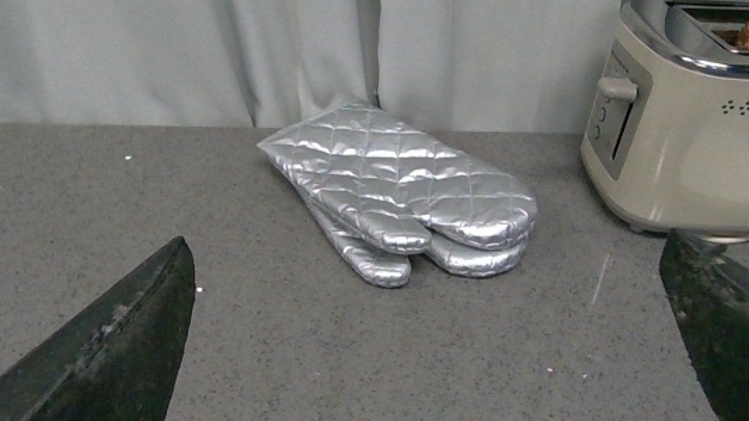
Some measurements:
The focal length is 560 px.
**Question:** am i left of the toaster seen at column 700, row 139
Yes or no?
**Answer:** yes

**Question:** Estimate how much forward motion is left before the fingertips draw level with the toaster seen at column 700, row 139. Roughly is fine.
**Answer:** 0.32m more.

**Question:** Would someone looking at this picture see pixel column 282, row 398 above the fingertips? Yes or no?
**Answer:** No.

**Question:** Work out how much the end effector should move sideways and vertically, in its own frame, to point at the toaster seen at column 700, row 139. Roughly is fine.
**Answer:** Move the gripper 0.27m to the right and 0.16m down.

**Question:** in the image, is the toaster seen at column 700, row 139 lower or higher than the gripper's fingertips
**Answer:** The toaster seen at column 700, row 139 is higher in the image.

